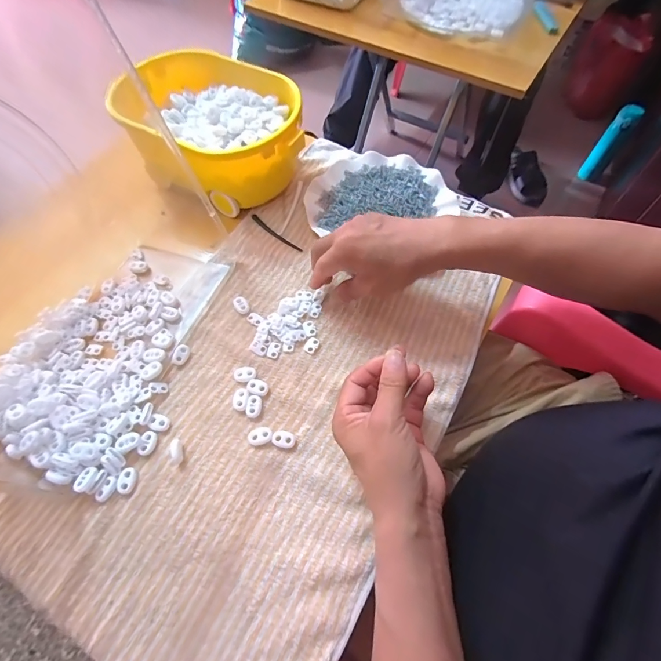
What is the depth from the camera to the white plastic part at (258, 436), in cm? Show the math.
Opposite edges: (247, 436), (272, 436)
Physical size across the line of sight ≈ 2.4 cm
Size in the image = 272 - 247 = 25 px
Focal length ≈ 380 px
Distance = focal length · physical size / size in the image = 380 · 2.4 / 25 = 36.5 cm
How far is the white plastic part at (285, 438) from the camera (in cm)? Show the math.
Opposite edges: (271, 440), (296, 440)
Physical size across the line of sight ≈ 2.4 cm
Size in the image = 296 - 271 = 25 px
Distance = focal length · physical size / size in the image = 380 · 2.4 / 25 = 36.5 cm
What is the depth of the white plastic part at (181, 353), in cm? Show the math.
Opposite edges: (180, 344), (180, 365)
Physical size across the line of sight ≈ 2.3 cm
Size in the image = 365 - 344 = 21 px
Distance = focal length · physical size / size in the image = 380 · 2.3 / 21 = 41.6 cm
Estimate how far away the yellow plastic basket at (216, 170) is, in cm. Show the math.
Opposite edges: (105, 106), (302, 106)
Physical size across the line of sight ≈ 25.6 cm
Size in the image = 302 - 105 = 197 px
Distance = focal length · physical size / size in the image = 380 · 25.6 / 197 = 49.4 cm
